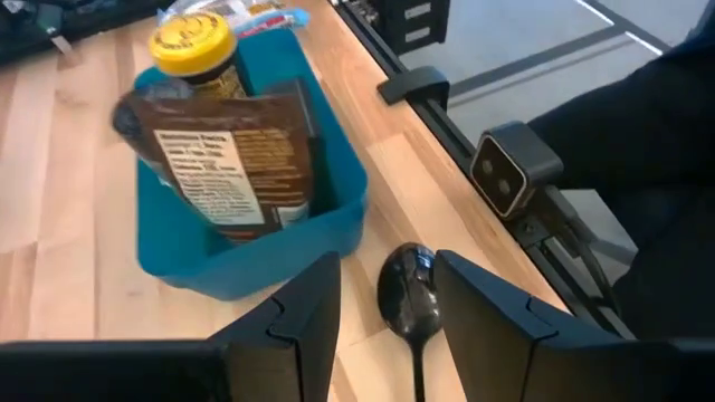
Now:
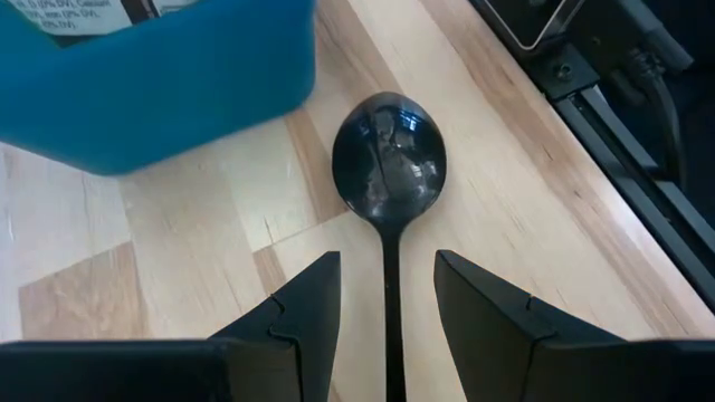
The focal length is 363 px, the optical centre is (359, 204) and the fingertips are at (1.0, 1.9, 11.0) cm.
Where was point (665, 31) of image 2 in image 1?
[578, 219]
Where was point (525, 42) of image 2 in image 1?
[502, 211]
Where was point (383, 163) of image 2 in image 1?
[410, 292]
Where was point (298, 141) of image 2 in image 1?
[352, 277]
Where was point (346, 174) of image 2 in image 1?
[387, 301]
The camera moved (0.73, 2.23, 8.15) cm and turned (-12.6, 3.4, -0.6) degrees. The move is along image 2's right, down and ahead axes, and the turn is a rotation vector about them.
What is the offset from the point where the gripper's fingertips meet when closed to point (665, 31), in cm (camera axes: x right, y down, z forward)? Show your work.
In image 1: (578, 219)
Lens distortion: small
With the camera's turn undone = (578, 219) rotated by (12.6, -3.4, 0.6) degrees = (553, 141)
Shift in x = 553 - 665 = -112 px
Pixels from centre = 553 - 359 = 194 px
Depth = (focal length × move right - pixels from centre × move ahead) / shift = (363 × 0.73 - 194 × 8.15) / (-112) = (264.99 - 1581.1) / (-112) = -1316.11 / (-112) = 11.8 cm
Right of the camera ≈ 10.1 cm
Down from the camera ≈ -5.7 cm
From the fingertips = (right, down, depth) - fingertips = (10.1, -5.7, 11.8) - (1.0, 1.9, 11.0) = (9.1, -7.6, 0.8) cm
Would closing now pinch that exact spot? no
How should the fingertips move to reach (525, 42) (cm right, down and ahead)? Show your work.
In image 1: (502, 211)
Lens distortion: small
With the camera's turn undone = (502, 211) rotated by (12.6, -3.4, 0.6) degrees = (480, 132)
Shift in y = 132 - 42 = 90 px
Pixels from centre = 132 - 204 = -72 px
Depth = (focal length × move down - pixels from centre × move ahead) / shift = (363 × 2.23 - (-72) × 8.15) / 90 = (809.49 - (-586.8)) / 90 = 1396.29 / 90 = 15.5 cm
Right of the camera = (x - centre x) × depth / focal length = (525 - 359) × 15.5 / 363 = 7.1 cm
Down from the camera = (y - centre y) × depth / focal length = (42 - 204) × 15.5 / 363 = -6.9 cm
From the fingertips = (right, down, depth) - fingertips = (7.1, -6.9, 15.5) - (1.0, 1.9, 11.0) = (6.1, -8.8, 4.5) cm
Would closing now pinch that exact spot? no
